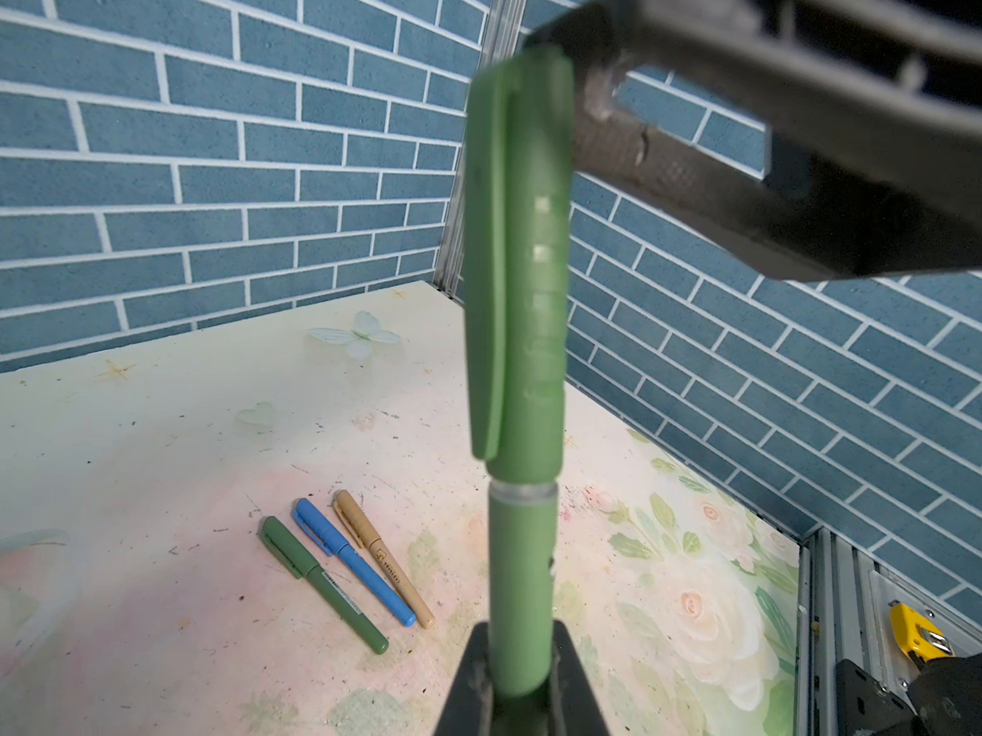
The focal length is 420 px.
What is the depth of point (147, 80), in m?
0.342
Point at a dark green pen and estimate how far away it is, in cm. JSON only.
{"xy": [276, 535], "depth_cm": 32.8}
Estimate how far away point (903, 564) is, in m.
0.557
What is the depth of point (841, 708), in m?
0.384
